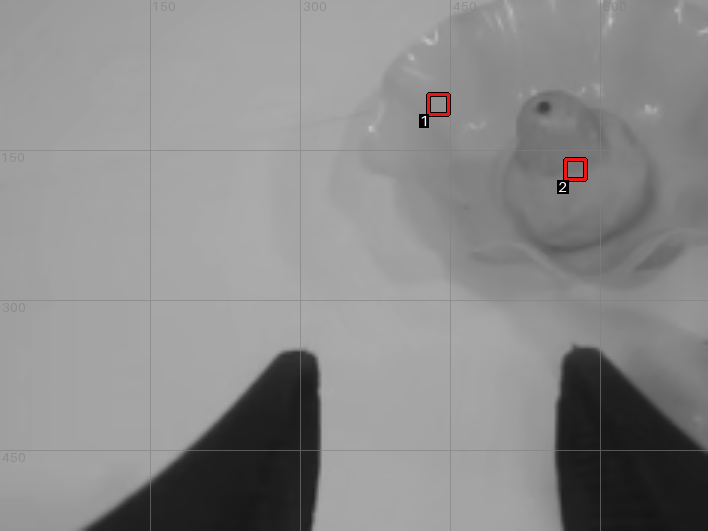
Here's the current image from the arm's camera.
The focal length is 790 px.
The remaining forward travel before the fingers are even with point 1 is 35.3 centimeters.
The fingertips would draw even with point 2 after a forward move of 25.4 centimeters.
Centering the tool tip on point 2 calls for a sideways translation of 6.8 centimeters to the right.
